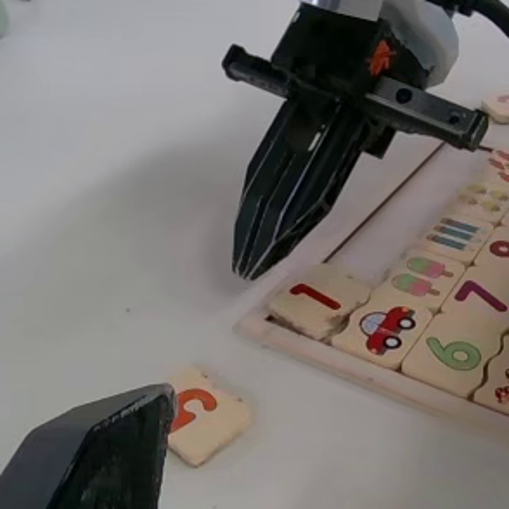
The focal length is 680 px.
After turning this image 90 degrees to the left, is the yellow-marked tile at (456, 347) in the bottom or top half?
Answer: top
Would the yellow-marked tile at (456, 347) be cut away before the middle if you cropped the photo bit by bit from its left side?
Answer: no
